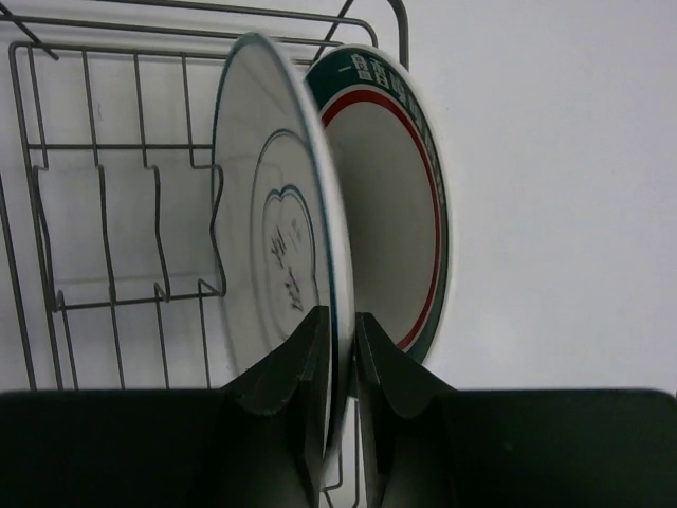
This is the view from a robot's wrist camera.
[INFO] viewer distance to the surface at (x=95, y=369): 319 mm.
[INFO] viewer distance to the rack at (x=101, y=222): 304 mm.
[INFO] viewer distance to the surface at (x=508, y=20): 371 mm.
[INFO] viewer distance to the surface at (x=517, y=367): 438 mm.
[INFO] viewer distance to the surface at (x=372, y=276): 231 mm.
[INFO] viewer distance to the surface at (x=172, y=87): 303 mm.
